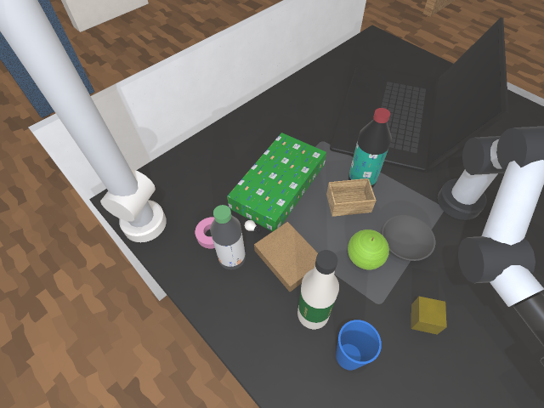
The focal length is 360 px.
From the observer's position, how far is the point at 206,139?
0.962 metres

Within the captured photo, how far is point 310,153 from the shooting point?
0.863 m

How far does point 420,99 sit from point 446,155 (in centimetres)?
27.5

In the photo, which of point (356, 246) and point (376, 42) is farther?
point (376, 42)

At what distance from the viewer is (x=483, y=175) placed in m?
0.714

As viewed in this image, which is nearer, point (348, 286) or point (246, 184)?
point (348, 286)

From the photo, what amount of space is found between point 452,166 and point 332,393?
24.04 inches

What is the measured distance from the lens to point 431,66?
1.133 m

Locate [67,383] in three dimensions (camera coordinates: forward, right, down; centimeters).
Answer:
(132.5, -74.5, 65.5)

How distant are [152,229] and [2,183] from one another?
158.1 cm

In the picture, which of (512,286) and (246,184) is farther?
(246,184)

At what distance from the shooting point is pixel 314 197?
0.850 m

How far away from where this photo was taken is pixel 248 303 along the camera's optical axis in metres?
0.707

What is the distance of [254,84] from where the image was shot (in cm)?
110.3

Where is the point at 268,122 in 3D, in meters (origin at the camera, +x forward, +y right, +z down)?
(0.997, -0.010, -0.223)

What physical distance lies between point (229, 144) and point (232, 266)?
35.5 centimetres

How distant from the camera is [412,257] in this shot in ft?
2.445

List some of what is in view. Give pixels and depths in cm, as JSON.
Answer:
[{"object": "box", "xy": [276, 182], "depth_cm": 81.4}, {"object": "bottle", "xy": [228, 238], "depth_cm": 64.8}]
